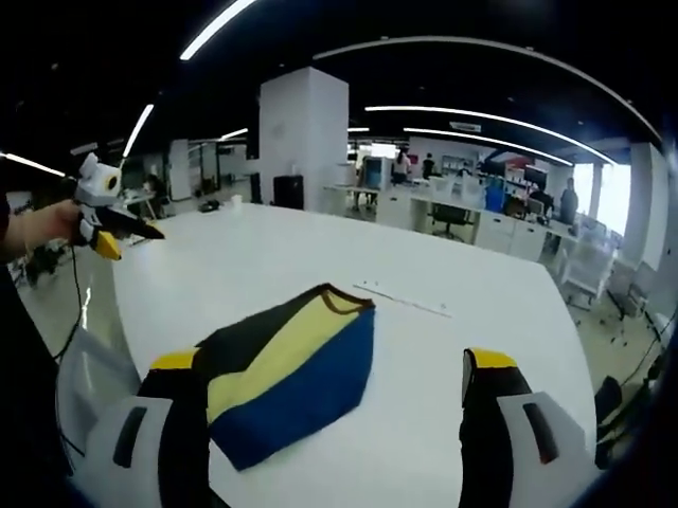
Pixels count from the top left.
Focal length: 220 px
The thin white strip at (403, 298) appears at a camera distance of 564 millimetres.
Measured from the camera, the closer of the table at (265, 254) and the white pillar at (302, 138) is the table.
Of pixel (306, 405) and pixel (358, 209), the camera is closer to pixel (306, 405).
The scene depth at pixel (302, 381) is 319 millimetres.
The thin white strip at (403, 298) lies at a distance from pixel (405, 220) of about 1996 millimetres.
From where the picture was taken, pixel (307, 170) is about 2890 millimetres away.
The picture puts pixel (264, 389) at a depth of 296 millimetres.
